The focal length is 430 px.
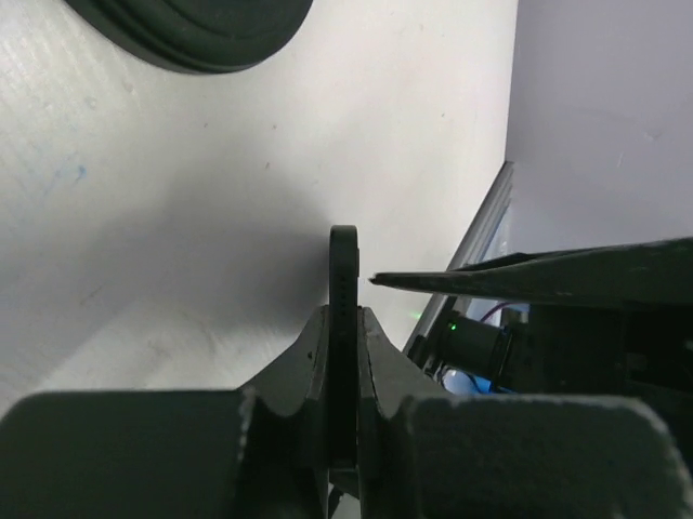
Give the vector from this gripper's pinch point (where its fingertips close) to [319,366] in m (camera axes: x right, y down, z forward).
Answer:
(-0.005, 0.004, -0.058)

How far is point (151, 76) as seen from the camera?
12.5 cm

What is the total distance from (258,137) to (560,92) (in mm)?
519

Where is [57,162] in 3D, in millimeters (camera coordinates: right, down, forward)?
(-76, -27, 109)

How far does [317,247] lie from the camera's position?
230mm

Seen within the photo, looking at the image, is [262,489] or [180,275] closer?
[262,489]

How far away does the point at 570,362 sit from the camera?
15.8cm

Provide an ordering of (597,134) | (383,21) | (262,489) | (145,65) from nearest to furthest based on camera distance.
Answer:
(262,489) → (145,65) → (383,21) → (597,134)

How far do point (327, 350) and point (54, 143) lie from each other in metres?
0.087

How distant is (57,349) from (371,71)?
19.7cm

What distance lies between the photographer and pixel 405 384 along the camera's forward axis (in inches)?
3.18

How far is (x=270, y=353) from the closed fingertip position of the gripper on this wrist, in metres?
0.082

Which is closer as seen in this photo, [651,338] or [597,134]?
[651,338]

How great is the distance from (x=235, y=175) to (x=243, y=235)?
0.025m

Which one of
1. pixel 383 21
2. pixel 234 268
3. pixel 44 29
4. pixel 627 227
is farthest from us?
pixel 627 227

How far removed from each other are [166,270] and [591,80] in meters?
0.570

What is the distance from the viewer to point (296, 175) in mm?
197

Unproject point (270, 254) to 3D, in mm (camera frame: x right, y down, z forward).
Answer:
(-36, -5, 196)

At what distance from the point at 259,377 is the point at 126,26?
9.6 cm

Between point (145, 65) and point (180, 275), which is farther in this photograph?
point (180, 275)

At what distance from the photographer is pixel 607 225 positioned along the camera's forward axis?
2.118ft

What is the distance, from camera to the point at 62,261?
11.6 centimetres

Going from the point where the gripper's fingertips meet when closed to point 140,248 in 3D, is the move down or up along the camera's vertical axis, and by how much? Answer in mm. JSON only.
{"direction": "up", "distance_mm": 23}

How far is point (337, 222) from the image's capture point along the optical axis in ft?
0.791

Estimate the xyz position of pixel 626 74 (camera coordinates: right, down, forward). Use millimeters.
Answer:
(329, -228, 498)

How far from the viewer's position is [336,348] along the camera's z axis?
0.117 m

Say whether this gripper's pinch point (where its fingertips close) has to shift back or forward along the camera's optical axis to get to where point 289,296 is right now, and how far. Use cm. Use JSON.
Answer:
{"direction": "forward", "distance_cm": 6.9}
